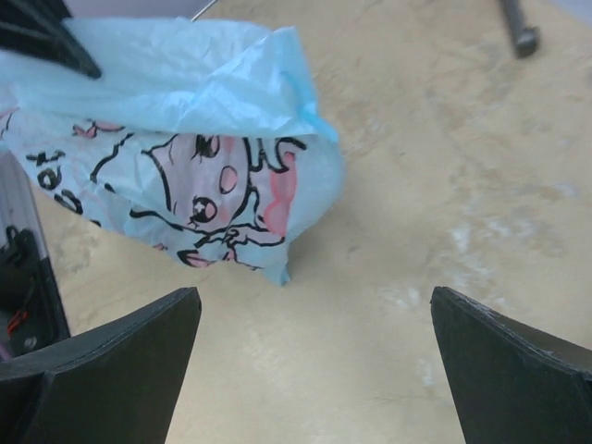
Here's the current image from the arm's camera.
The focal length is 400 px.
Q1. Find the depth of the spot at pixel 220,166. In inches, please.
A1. 11.4in

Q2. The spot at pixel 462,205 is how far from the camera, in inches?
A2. 15.3in

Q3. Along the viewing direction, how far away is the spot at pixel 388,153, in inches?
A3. 17.3in

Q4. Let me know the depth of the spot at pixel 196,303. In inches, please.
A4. 5.8in

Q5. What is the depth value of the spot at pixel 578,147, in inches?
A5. 14.2in

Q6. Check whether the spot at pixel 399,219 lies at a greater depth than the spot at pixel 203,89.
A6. yes

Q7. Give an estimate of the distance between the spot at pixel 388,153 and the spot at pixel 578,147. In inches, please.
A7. 7.2in

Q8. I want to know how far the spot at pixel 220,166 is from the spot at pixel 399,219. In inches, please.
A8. 8.0in

